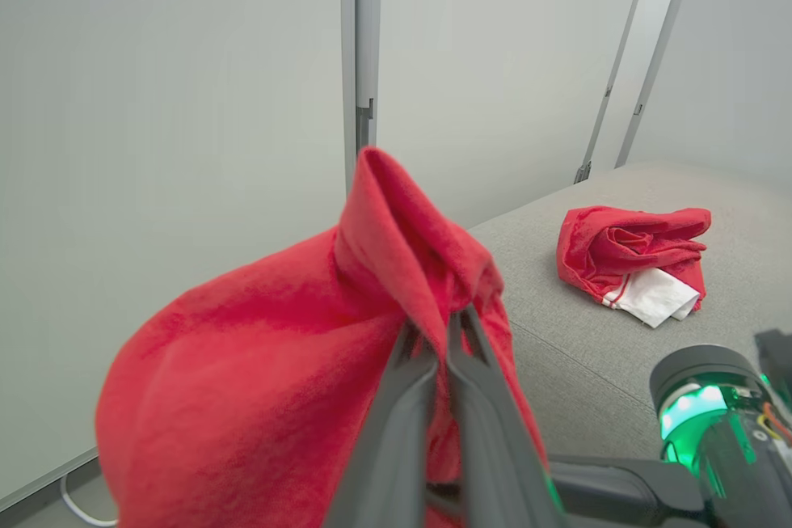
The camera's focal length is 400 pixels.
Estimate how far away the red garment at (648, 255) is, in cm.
49.6
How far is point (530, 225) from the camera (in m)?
0.652
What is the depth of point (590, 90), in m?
1.318
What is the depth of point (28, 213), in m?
0.396
